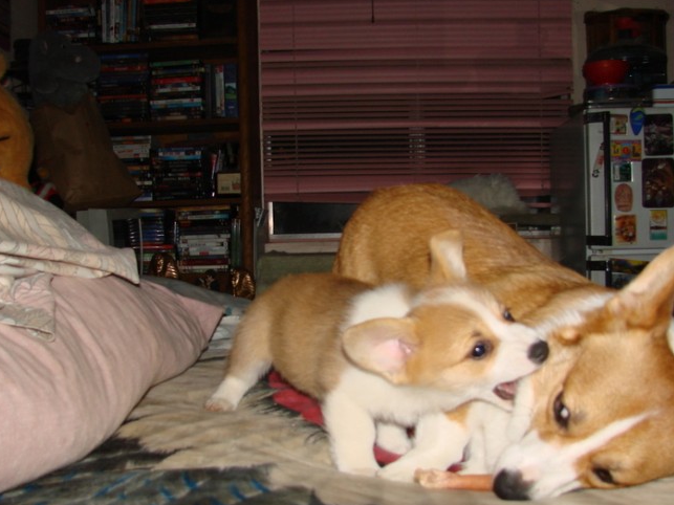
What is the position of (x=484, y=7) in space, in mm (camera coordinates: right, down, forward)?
(1390, -2301, 6038)

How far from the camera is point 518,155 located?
6.01m

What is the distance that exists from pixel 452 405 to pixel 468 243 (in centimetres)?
62

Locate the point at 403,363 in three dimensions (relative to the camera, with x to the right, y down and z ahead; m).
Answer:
(0.15, 0.26, 1.48)

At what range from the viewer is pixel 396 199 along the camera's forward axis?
2359 millimetres

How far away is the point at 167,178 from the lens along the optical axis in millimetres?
5498

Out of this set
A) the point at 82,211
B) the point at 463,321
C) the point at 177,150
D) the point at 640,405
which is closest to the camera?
the point at 640,405

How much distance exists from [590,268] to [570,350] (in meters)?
3.53

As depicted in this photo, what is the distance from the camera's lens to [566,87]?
5.96m

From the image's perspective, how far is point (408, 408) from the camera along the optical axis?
1.52m

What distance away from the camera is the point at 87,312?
155cm

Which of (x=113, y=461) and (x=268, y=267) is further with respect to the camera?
(x=268, y=267)

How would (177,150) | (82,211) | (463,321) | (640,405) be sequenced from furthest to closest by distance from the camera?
(177,150) > (82,211) > (463,321) > (640,405)

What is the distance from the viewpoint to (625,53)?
5183 millimetres

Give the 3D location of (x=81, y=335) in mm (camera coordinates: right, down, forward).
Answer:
(-581, 189, 1448)

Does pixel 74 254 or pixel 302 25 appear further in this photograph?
pixel 302 25

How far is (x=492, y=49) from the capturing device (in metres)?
6.04

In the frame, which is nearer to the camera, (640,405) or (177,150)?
(640,405)

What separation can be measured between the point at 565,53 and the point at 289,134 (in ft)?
8.77

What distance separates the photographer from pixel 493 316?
149cm

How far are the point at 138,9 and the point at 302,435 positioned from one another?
491 cm

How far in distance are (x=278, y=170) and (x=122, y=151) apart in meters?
1.40

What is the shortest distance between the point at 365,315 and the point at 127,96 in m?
4.44
